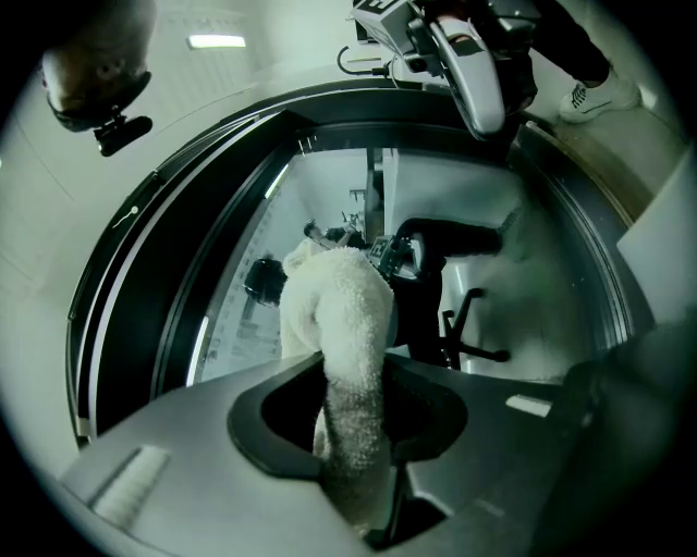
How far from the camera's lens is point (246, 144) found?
10.62 inches

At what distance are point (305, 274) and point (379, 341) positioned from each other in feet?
0.183

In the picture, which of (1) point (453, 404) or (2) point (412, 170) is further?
(2) point (412, 170)

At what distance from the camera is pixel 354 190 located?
1.730 meters

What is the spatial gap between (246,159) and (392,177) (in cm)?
52.7

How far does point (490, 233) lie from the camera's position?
52.8cm

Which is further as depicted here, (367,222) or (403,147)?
(367,222)

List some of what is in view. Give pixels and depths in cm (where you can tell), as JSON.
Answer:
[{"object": "cloth", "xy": [343, 309], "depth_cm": 7.9}, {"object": "glass", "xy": [327, 190]}]

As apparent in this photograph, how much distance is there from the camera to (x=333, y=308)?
0.081m

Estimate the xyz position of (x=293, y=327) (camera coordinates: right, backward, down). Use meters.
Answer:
(-0.033, -0.094, 0.032)

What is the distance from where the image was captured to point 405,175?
21.36 inches

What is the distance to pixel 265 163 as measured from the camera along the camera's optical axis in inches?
13.40

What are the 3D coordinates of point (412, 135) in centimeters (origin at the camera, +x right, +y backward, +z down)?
(20.3, -40.6, -44.0)

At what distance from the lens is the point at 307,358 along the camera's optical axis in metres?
0.077

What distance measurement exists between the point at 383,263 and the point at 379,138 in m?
0.409

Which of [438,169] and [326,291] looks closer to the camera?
[326,291]

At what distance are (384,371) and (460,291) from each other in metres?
1.210

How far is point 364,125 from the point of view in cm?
40.4
